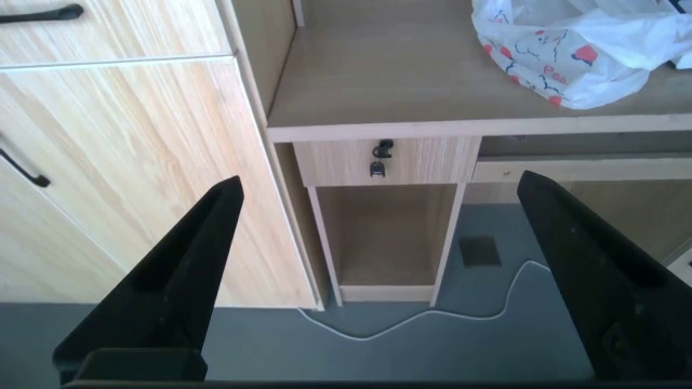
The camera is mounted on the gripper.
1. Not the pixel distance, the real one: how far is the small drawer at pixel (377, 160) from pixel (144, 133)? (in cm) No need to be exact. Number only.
35
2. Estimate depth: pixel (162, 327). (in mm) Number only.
78
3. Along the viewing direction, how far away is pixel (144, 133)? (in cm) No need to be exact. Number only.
52
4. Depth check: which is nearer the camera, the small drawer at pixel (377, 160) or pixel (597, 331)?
pixel (597, 331)
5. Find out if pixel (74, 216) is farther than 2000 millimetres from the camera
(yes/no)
No
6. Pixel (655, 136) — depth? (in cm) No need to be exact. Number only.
57
